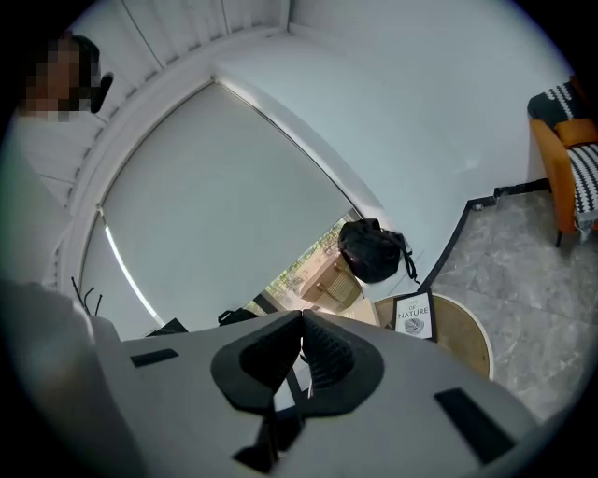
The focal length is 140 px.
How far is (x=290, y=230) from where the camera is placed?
0.946m

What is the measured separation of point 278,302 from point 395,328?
2.776ft

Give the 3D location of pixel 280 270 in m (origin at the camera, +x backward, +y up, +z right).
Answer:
(-0.942, -0.205, -0.144)

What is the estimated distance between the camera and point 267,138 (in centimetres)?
92.5

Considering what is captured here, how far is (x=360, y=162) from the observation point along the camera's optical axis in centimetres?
75.7

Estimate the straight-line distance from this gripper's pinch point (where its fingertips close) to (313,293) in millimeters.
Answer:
747

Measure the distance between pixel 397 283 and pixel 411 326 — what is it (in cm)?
46.7

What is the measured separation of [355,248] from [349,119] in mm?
854

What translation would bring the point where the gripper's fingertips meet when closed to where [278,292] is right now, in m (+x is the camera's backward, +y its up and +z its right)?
(-1.108, -0.418, -0.200)

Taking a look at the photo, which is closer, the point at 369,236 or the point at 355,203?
the point at 369,236

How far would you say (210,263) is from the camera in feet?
2.908

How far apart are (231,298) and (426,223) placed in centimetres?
149.5

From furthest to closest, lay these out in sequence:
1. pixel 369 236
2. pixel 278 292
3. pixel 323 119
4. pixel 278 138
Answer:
1. pixel 278 292
2. pixel 278 138
3. pixel 323 119
4. pixel 369 236

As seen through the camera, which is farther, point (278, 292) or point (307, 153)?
point (278, 292)

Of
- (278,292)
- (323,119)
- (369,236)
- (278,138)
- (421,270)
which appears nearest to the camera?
(369,236)

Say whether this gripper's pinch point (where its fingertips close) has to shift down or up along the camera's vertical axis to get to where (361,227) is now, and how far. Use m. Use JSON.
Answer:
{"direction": "up", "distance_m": 0.120}

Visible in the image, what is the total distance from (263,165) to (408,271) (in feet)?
3.934

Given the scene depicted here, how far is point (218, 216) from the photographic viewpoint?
891 millimetres

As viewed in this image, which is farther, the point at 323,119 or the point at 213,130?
the point at 213,130

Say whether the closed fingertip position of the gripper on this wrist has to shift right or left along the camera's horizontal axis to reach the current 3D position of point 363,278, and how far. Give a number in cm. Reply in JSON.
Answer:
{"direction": "right", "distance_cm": 37.4}

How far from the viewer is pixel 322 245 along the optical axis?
1.322m

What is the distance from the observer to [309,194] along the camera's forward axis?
960mm

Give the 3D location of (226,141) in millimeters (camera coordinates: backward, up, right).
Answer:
(-888, 765, -583)

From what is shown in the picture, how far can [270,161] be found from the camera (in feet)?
3.045

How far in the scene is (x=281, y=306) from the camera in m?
1.044

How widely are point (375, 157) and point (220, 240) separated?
1.159 m

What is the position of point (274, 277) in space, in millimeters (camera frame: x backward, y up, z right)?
(-937, -257, -189)
